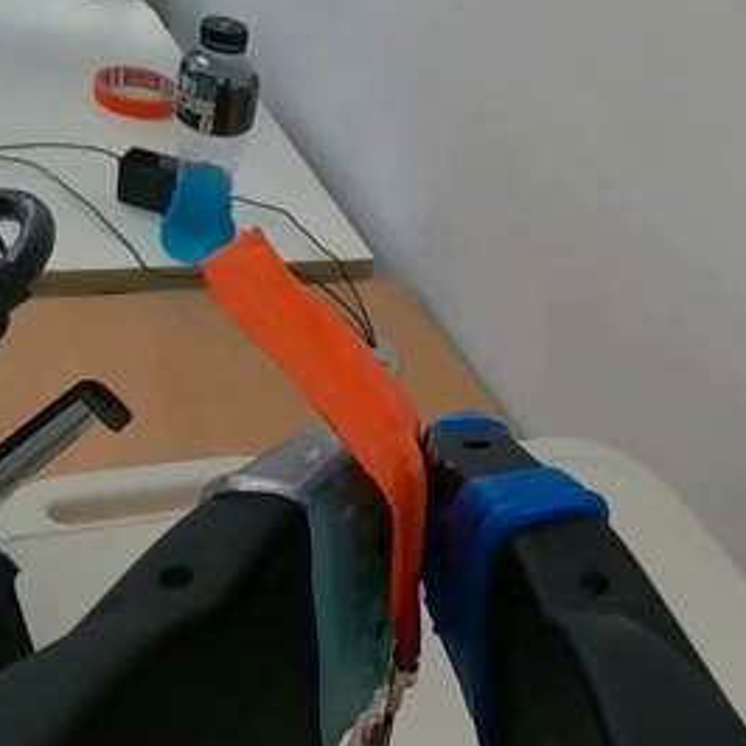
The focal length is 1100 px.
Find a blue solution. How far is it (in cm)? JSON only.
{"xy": [200, 220], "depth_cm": 100.7}
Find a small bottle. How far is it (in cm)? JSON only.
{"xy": [217, 79], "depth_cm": 91.0}
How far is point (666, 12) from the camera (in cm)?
76.6
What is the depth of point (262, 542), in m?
0.096
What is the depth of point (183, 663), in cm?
8.2
